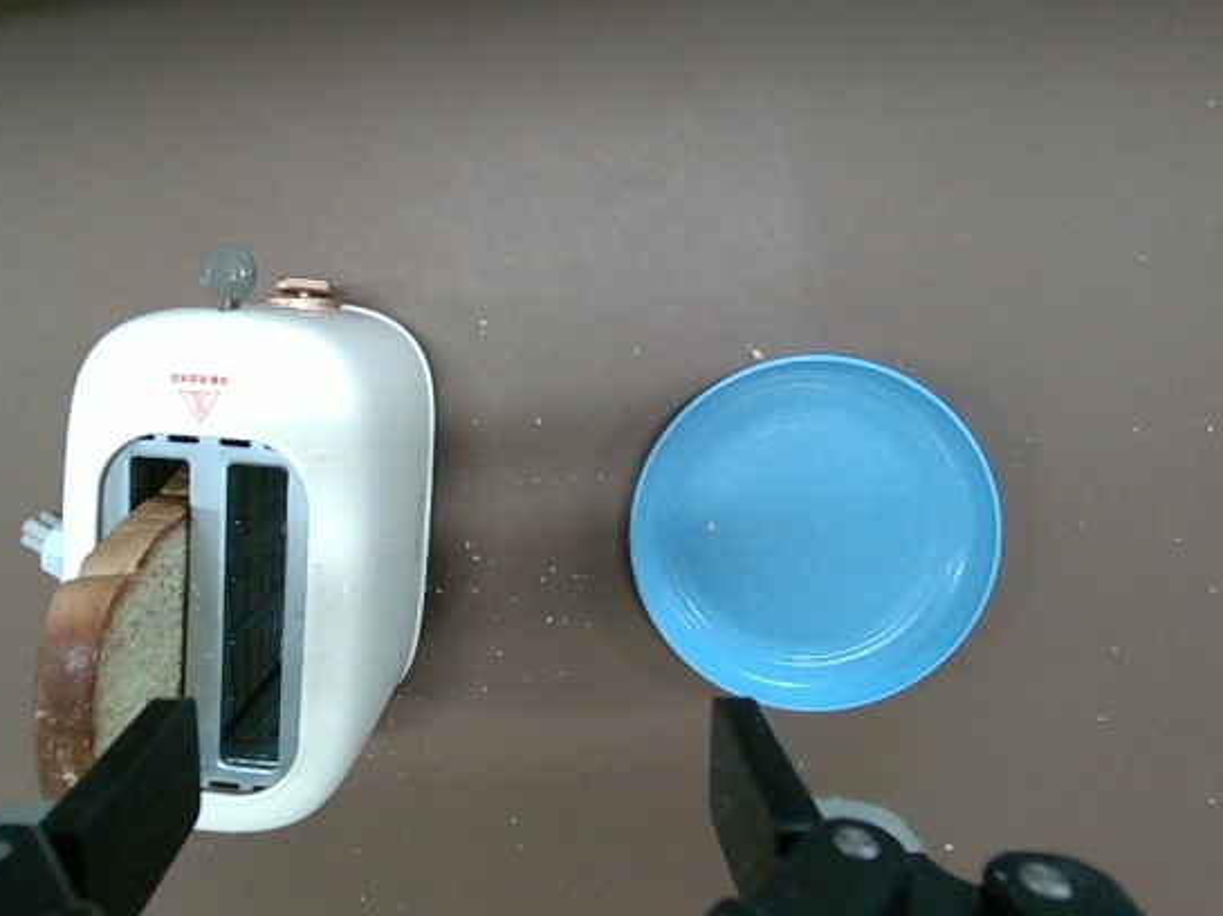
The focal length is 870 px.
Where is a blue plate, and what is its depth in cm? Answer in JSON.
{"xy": [815, 524], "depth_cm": 48.7}
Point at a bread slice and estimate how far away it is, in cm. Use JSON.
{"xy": [113, 645], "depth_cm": 29.5}
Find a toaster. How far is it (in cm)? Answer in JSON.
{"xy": [292, 405], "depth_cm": 34.4}
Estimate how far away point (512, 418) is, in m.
0.501
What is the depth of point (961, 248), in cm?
47.6
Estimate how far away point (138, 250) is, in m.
0.508
